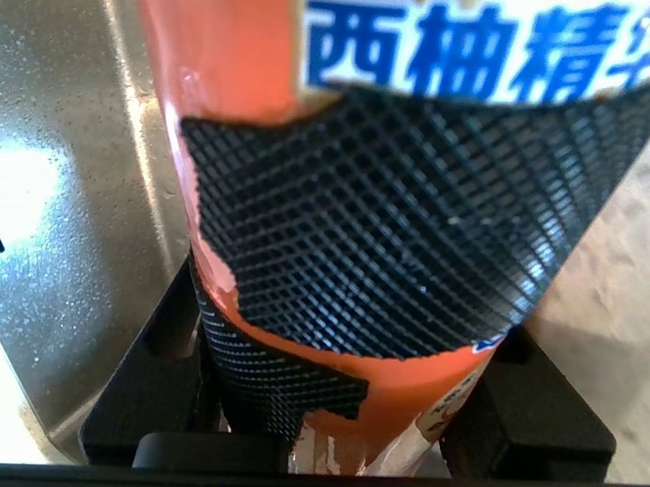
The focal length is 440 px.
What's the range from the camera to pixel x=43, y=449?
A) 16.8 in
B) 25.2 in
A
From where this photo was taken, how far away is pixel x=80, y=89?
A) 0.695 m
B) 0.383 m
B
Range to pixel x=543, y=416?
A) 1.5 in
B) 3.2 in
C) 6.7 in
B
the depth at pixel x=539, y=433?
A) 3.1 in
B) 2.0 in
A
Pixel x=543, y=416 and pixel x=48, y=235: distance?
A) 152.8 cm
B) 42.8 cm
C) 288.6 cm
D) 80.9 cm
B
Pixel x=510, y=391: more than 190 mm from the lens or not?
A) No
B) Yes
A
